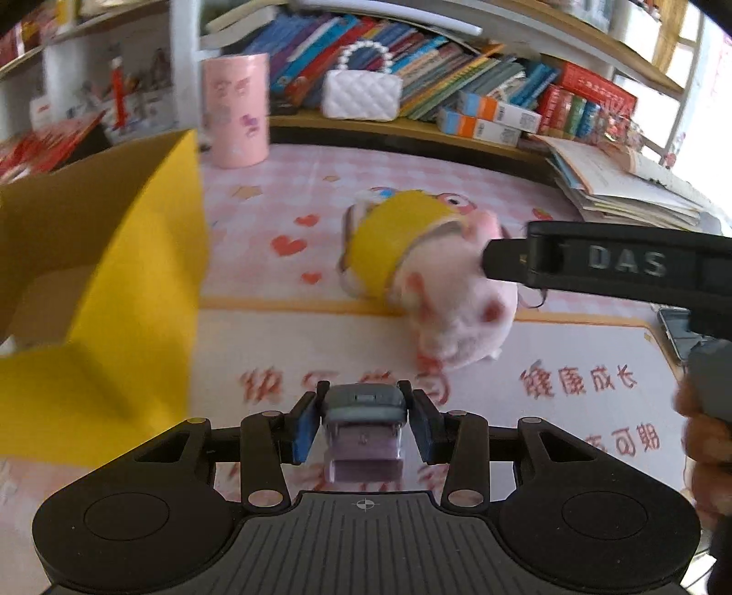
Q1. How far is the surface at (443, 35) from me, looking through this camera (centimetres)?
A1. 43 cm

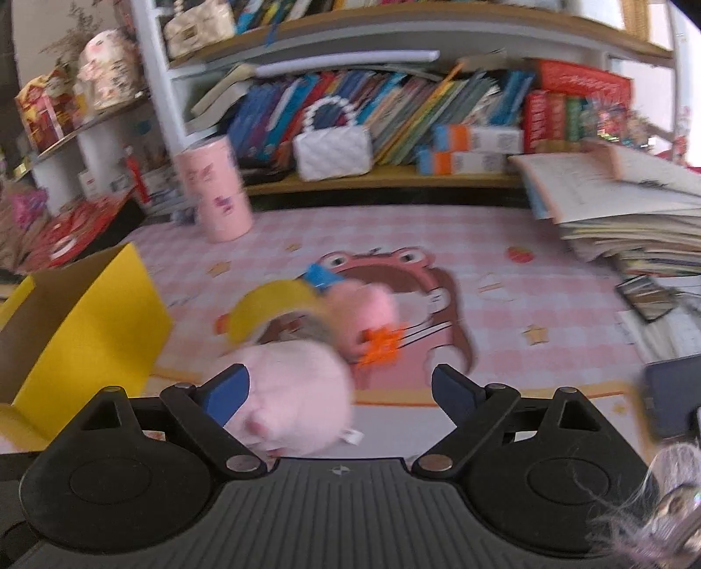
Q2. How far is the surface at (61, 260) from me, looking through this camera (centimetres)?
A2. 51 cm

